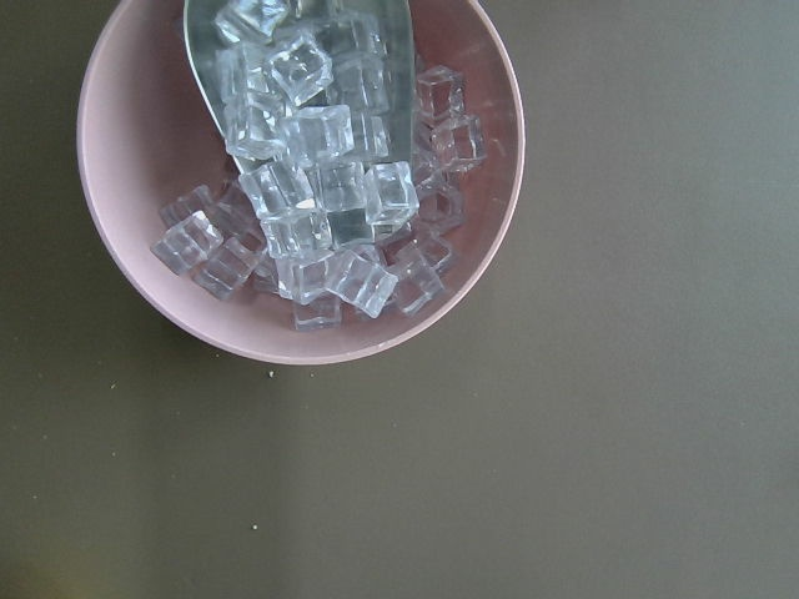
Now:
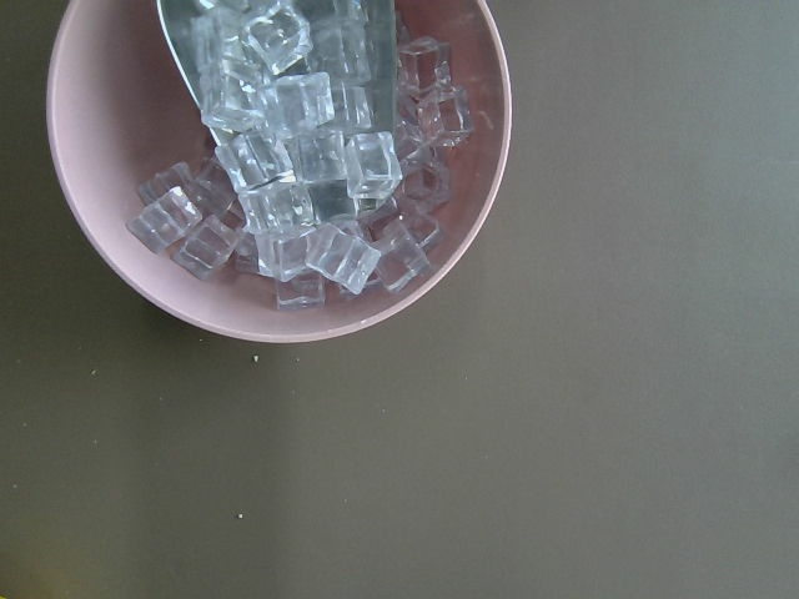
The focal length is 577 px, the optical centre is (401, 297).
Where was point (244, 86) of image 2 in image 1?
[268, 118]
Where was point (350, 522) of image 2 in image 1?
[361, 533]
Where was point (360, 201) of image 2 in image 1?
[377, 227]
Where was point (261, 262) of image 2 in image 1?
[281, 285]
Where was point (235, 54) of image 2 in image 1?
[258, 85]
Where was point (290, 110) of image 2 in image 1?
[312, 141]
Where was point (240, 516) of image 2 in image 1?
[254, 526]
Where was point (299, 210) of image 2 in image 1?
[318, 235]
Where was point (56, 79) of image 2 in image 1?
[86, 109]
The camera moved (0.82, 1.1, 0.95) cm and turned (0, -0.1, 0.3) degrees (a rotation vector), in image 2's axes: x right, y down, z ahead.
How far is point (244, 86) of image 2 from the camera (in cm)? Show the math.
Same point in image 1: (268, 118)
Lens distortion: small
Without the rotation = (268, 118) rotated by (0, 0.1, -0.3) degrees = (268, 119)
Disparity in y = 119 − 86 = 33 px
Pixels from centre = 119 − 297 = -178 px
Depth = (focal length × move down − pixels from centre × move ahead) ÷ disparity = (577 × 1.1 − (-178) × 0.95) ÷ 33 = (634.7 − (-169.1)) ÷ 33 = 803.8 ÷ 33 = 24.4 cm
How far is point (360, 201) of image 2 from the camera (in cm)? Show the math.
Same point in image 1: (377, 227)
Lens distortion: small
Without the rotation = (377, 227) rotated by (0, 0.1, -0.3) degrees = (378, 227)
Disparity in y = 227 − 201 = 26 px
Pixels from centre = 227 − 297 = -70 px
Depth = (focal length × move down − pixels from centre × move ahead) ÷ disparity = (577 × 1.1 − (-70) × 0.95) ÷ 26 = (634.7 − (-66.5)) ÷ 26 = 701.2 ÷ 26 = 27.0 cm
